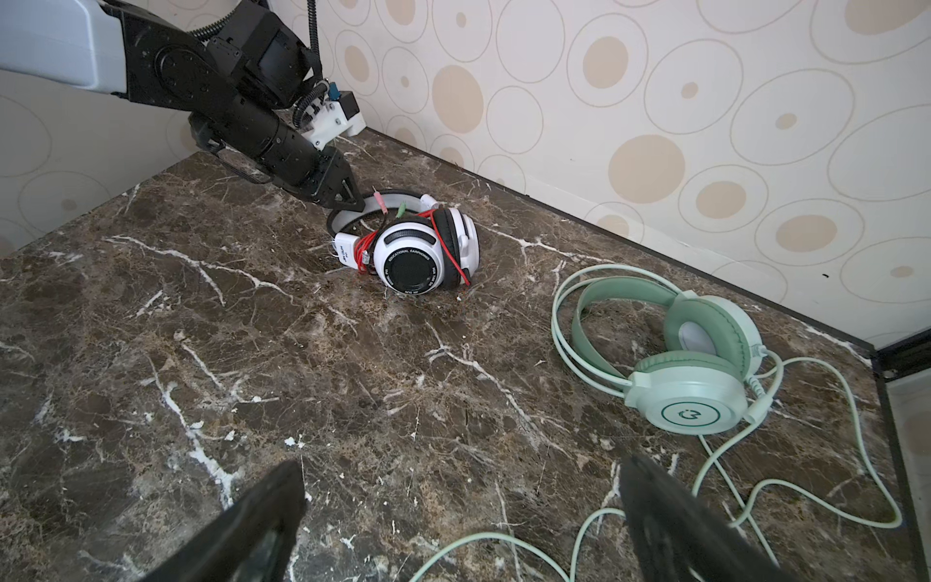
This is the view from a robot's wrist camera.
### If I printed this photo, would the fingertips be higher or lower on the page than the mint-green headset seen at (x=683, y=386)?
lower

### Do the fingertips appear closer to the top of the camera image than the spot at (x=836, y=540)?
yes

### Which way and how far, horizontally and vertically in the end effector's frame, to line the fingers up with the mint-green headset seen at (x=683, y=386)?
right 21.5 cm; down 13.6 cm

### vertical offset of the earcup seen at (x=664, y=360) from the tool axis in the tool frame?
down 12.9 cm

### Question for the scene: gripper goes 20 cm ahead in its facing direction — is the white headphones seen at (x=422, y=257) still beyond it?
yes

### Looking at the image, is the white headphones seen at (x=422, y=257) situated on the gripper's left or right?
left

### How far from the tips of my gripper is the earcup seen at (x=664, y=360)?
~32.2 cm

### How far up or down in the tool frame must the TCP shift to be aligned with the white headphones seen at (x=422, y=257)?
down 6.2 cm

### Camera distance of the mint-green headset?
~31.6 cm

